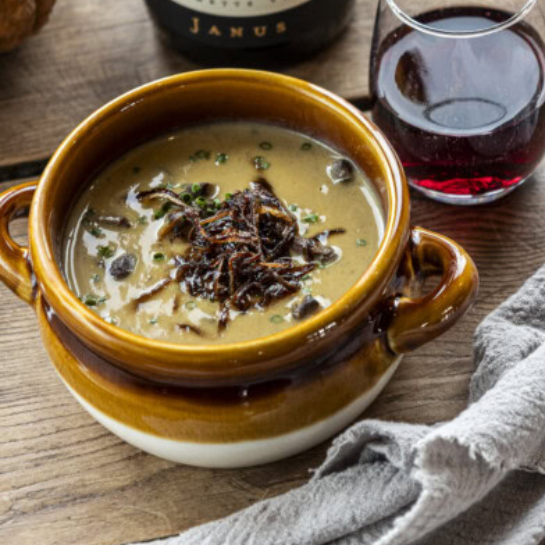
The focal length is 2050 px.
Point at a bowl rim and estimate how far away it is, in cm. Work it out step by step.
Location: (243, 349)
Edge pixels: (43, 288), (408, 210)
Span in pixels = sqrt((408 - 43)^2 + (288 - 210)^2) = 373 px
Actual span ≈ 12.0 cm
Distance from the camera = focal length * actual span / span in pixels = 2050 * 12.0 / 373 = 66.0 cm
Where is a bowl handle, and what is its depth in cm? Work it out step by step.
Location: (435, 302)
Edge pixels: (402, 353), (451, 239)
Span in pixels = sqrt((451 - 402)^2 + (353 - 239)^2) = 124 px
Actual span ≈ 4.1 cm
Distance from the camera = focal length * actual span / span in pixels = 2050 * 4.1 / 124 = 67.8 cm
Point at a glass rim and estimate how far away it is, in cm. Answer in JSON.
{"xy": [463, 31], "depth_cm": 75.9}
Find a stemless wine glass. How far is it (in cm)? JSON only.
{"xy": [465, 64], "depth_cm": 76.2}
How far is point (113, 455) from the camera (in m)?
0.72
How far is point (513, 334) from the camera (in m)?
0.72
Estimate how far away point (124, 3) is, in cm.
86.6
